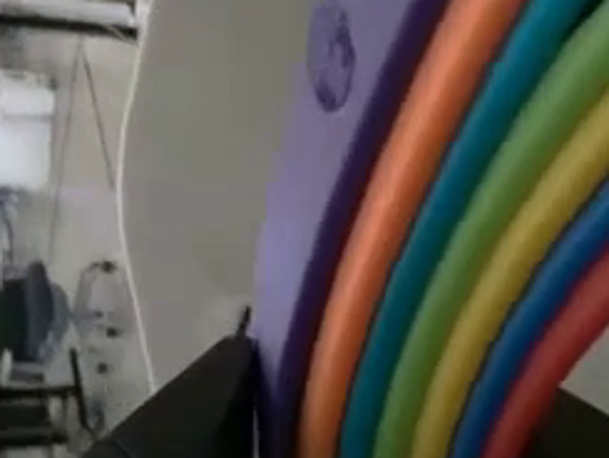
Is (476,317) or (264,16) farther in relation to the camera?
(264,16)

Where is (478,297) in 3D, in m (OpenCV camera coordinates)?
(0.015, 0.006, 0.073)

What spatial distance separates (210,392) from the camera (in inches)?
3.38

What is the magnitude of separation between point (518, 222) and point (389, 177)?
1.2cm

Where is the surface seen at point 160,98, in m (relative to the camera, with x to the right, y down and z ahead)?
(-0.030, -0.027, 0.170)

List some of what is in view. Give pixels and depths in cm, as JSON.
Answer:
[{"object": "nested measuring cups", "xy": [563, 180], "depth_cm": 6.5}]

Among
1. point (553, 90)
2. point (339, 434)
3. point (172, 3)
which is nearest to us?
point (553, 90)

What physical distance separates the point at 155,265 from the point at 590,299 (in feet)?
0.408

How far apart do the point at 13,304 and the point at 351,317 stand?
4949 mm

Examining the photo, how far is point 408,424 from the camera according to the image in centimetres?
8.0

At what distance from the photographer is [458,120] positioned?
0.225 feet

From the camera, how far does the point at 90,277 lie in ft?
15.887

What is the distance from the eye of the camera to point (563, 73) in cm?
6.3

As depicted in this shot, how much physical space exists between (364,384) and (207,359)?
2.3 cm

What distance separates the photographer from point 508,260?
0.229 ft

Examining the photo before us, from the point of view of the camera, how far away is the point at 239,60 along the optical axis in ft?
0.551

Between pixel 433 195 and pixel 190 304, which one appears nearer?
pixel 433 195

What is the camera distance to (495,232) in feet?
0.230
